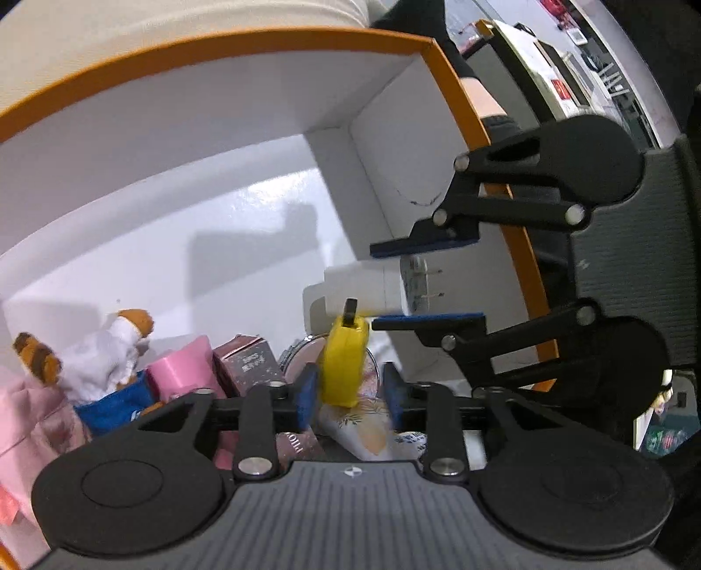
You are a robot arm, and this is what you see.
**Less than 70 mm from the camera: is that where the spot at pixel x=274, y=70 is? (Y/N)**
N

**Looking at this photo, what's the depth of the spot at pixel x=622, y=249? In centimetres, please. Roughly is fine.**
Approximately 9 cm

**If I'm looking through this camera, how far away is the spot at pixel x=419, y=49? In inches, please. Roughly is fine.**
Approximately 6 in

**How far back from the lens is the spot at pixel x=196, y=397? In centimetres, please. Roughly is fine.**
Approximately 8 cm

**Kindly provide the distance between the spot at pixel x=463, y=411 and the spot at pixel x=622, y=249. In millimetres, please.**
Approximately 89 mm

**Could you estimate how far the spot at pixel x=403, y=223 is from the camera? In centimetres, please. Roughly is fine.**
Approximately 23 cm

